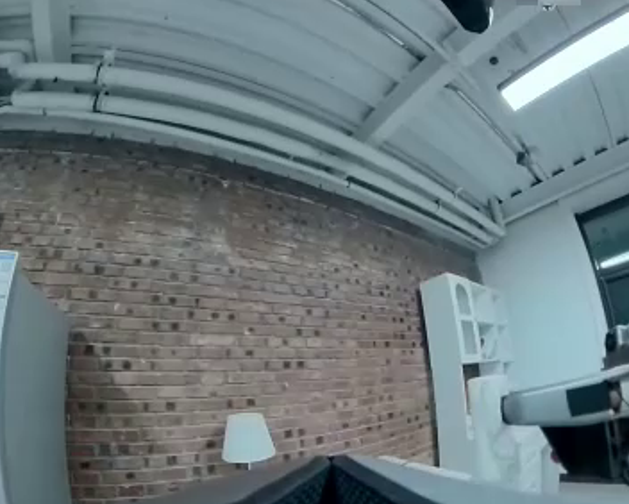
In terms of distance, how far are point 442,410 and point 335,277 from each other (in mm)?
1135

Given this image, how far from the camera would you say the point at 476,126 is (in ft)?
5.949

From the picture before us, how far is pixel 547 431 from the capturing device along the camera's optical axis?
141 millimetres

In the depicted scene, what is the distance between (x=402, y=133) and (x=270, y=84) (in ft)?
3.119

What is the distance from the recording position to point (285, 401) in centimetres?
116.3

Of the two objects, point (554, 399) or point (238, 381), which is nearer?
point (554, 399)

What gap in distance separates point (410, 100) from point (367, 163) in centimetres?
47.0

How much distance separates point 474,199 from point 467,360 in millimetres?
1707

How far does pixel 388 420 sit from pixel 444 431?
1.424ft

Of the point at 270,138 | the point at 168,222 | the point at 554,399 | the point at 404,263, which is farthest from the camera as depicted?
the point at 404,263

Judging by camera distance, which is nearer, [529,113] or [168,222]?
[168,222]

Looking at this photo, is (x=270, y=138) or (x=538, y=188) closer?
(x=270, y=138)

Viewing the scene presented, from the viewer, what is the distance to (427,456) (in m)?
1.396

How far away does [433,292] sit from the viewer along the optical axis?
1.797m

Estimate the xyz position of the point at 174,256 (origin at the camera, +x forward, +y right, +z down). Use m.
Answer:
(1.227, -0.668, 0.001)

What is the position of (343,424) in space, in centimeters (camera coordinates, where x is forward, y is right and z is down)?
(124.3, 16.0, 91.7)

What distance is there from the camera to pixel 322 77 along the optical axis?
5.141 feet

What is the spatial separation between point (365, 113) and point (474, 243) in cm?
169.6

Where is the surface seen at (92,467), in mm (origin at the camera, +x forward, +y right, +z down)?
(658, -897, 778)

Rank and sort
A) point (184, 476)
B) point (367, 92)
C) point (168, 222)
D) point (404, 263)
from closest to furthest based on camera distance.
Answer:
point (184, 476)
point (168, 222)
point (367, 92)
point (404, 263)

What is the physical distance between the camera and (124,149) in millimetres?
1338

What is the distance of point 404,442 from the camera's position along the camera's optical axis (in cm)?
136.3

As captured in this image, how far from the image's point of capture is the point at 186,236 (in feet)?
4.266
